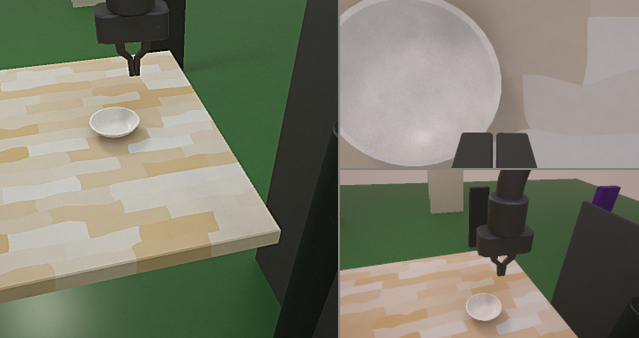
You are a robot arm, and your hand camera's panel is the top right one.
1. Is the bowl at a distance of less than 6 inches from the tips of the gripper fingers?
Yes
